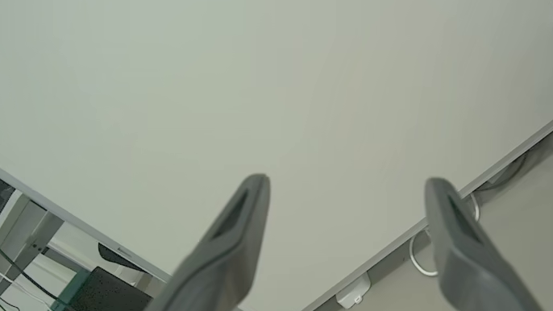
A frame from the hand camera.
Give the depth of the spot at (530, 46) relative to the camera. In inches, please. around 24.1 inches
Give the depth of the spot at (538, 101) relative to the camera. In inches, please. around 25.7 inches
Give the depth of the spot at (97, 71) relative to the camera. In inches, please. around 30.0 inches
Give the depth of the spot at (189, 288) relative to the camera. In inches, please. around 3.0 inches
Give the depth of the spot at (126, 251) relative to the camera. In inches, please. around 37.7 inches
Give the depth of the spot at (328, 304) relative to the camera. In inches, please. around 41.4 inches
